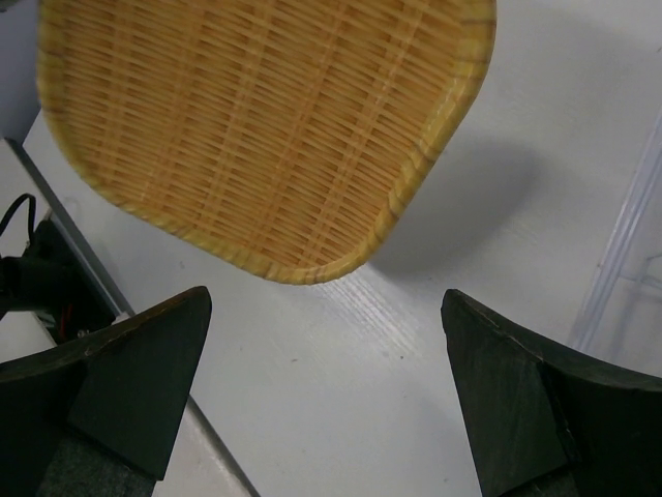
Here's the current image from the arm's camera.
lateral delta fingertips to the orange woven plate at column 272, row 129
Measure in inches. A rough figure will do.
Left by 1 in.

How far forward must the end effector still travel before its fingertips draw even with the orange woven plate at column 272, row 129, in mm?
~93 mm.

